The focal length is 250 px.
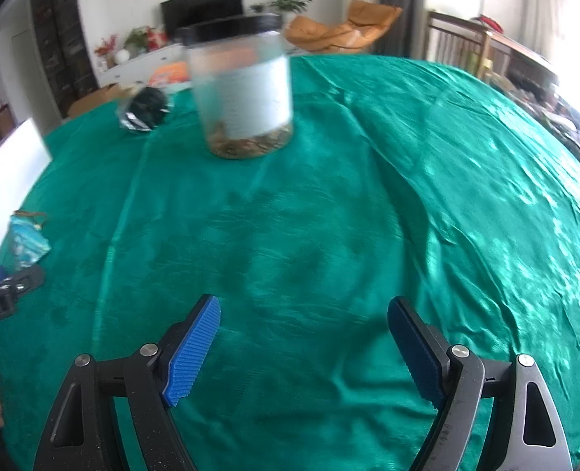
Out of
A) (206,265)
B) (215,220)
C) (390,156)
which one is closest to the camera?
(206,265)

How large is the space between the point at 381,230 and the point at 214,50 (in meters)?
0.174

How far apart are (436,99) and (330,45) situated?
5.105 feet

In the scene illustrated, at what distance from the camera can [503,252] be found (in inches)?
5.31

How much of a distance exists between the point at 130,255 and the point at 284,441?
151 millimetres

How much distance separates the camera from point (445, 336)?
0.108m

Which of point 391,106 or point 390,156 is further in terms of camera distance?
point 391,106

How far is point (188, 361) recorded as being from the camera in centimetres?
7.6

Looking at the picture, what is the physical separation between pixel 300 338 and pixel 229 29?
0.198 meters

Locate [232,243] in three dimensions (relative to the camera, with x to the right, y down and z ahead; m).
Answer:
(-0.036, 0.005, 0.156)

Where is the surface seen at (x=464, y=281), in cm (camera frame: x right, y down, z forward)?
(10.6, 2.9, 12.6)

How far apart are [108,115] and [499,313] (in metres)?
0.586

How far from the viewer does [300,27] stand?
154.3 cm

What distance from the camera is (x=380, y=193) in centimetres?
17.7

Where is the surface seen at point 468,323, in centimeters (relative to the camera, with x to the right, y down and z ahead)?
(9.9, 5.0, 11.0)

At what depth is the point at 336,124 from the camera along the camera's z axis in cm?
24.1

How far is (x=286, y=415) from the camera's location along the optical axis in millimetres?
94

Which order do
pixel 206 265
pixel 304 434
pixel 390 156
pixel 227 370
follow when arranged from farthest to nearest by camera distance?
pixel 390 156
pixel 206 265
pixel 227 370
pixel 304 434

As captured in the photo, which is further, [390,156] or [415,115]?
[415,115]

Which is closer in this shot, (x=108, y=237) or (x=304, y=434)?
(x=304, y=434)

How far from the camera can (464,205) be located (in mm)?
165

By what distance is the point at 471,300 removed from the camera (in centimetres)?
11.8

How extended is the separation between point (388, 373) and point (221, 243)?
12.2 centimetres
